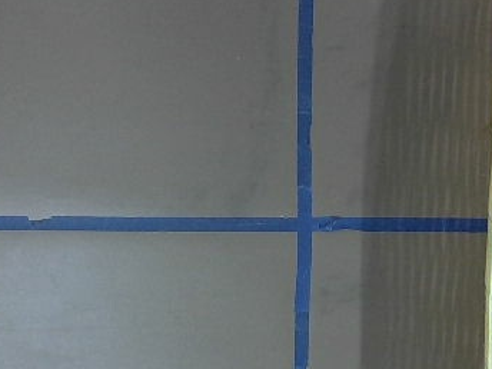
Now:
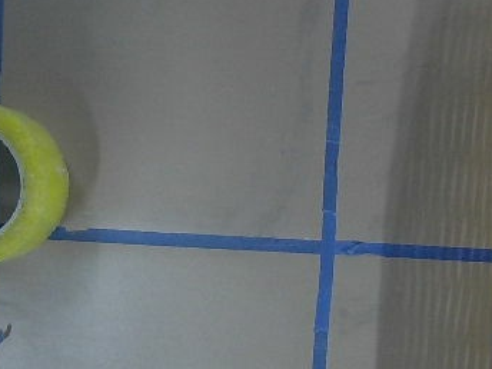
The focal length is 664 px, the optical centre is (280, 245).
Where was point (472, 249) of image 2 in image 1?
[457, 219]
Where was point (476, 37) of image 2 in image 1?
out of view
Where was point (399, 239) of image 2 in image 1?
[379, 212]
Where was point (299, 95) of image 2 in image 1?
[266, 64]
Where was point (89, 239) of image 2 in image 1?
[54, 228]
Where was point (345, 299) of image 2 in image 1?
[325, 278]
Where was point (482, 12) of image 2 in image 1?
out of view
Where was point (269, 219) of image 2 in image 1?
[242, 197]
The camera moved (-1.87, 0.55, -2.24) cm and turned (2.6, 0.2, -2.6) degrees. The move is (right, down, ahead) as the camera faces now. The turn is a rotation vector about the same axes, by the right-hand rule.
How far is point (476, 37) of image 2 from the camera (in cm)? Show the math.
Same point in image 1: out of view, so can't triangulate
Depth ≈ 46.9 cm
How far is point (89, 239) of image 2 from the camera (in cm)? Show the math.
Same point in image 1: (54, 228)
Lens distortion: small
Without the rotation = (54, 228) rotated by (-2.6, -0.2, 2.6) degrees = (52, 248)
Shift in x = 52 − 89 = -37 px
Pixels from centre = 52 − 280 = -228 px
Depth = (focal length × move right − pixels from centre × move ahead) ÷ shift = (664 × (-1.87) − (-228) × (-2.24)) ÷ (-37) = (-1241.68 − 510.72) ÷ (-37) = -1752.4 ÷ (-37) = 47.4 cm
